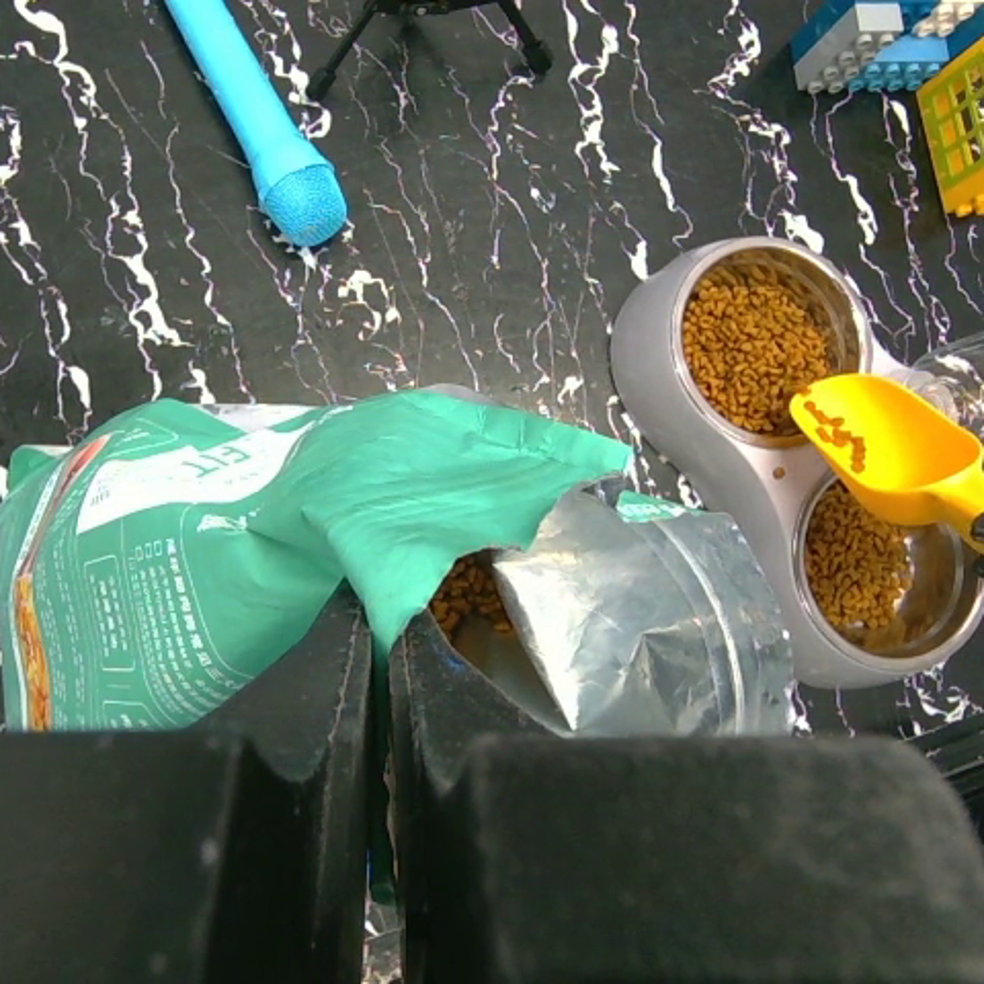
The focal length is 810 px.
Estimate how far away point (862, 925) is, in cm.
2.9
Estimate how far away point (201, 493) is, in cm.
18.2
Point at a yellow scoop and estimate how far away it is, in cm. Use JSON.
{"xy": [913, 466], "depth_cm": 40.4}
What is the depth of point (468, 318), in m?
0.520
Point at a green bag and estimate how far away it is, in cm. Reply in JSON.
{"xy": [175, 548], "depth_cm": 17.5}
